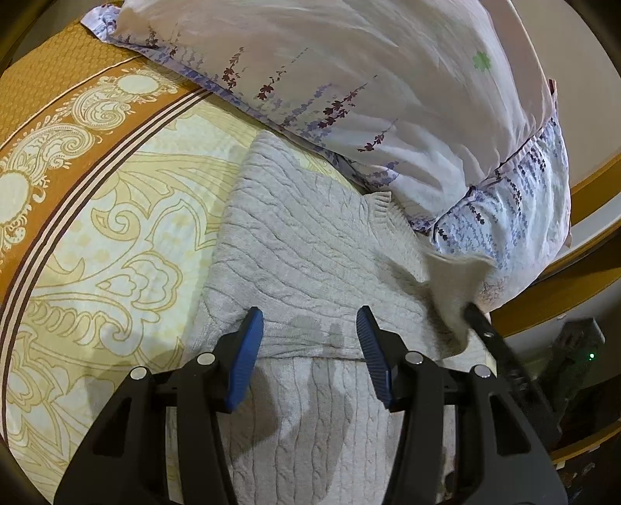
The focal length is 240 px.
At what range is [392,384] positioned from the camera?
6.9cm

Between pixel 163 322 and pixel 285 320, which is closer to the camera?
pixel 163 322

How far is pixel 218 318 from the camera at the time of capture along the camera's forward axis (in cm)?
10.4

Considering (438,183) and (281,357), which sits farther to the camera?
(438,183)

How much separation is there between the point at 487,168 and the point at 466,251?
13.4 centimetres

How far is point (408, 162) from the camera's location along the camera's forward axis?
0.755 ft

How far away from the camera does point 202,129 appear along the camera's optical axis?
0.523ft

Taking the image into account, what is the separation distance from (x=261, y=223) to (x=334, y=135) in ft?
0.445

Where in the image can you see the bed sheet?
[96, 233]

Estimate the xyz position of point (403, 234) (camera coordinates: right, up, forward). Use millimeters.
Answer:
(122, 22, 293)

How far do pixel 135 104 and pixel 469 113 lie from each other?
0.310m

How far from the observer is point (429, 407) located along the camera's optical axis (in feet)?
0.171

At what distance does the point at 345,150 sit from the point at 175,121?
6.52 inches

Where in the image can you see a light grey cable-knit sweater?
[295, 248]

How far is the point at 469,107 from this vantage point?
168 millimetres

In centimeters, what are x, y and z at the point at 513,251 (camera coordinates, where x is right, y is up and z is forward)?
(36.6, 0.0, 31.2)

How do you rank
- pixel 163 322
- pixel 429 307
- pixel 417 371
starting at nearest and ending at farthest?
pixel 417 371 → pixel 163 322 → pixel 429 307

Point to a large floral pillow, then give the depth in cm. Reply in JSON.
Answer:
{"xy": [349, 77], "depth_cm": 15.8}

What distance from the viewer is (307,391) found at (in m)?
0.118

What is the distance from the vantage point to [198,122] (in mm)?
160
